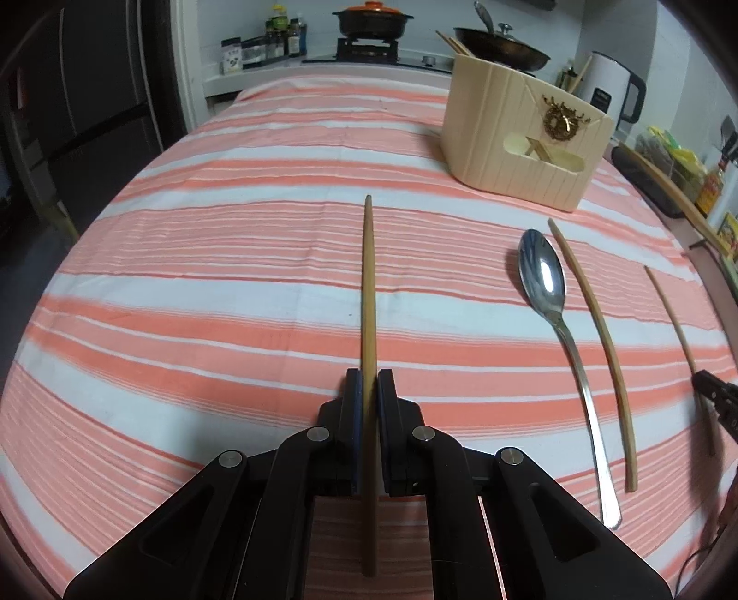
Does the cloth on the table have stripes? Yes, it's striped.
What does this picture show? A black gripper is at a chopstick on a table with a striped cloth, with a spoon, more sticks and a cream utensil holder nearby and a kitchen counter behind.
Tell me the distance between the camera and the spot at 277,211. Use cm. 20.0 centimetres
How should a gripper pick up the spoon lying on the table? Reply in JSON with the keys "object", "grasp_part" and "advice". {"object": "spoon", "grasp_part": "handle", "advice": "Close the jaws across the narrow handle and lift gently, since the smooth metal can slip or rotate."}
